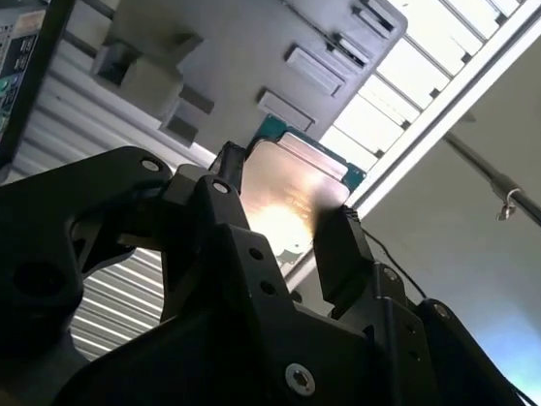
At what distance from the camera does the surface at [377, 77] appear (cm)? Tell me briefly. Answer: The depth of the surface at [377, 77] is 36.8 centimetres.
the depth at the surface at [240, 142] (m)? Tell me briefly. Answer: Relative to the camera, the surface at [240, 142] sits at a depth of 0.395 metres.
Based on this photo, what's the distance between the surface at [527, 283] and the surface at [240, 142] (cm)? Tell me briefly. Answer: Going straight from the surface at [527, 283] to the surface at [240, 142] covers 172.3 centimetres.
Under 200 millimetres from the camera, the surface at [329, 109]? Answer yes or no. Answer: no
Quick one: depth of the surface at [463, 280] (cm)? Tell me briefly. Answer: The surface at [463, 280] has a depth from the camera of 160.5 centimetres.
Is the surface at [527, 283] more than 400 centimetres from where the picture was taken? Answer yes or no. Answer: no
